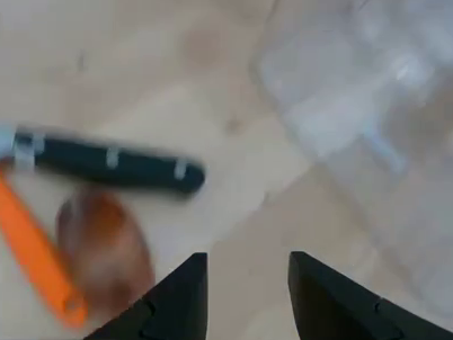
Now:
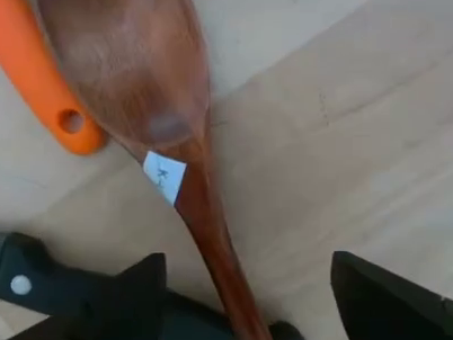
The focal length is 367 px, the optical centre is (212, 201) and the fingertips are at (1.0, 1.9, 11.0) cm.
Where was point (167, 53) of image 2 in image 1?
[131, 267]
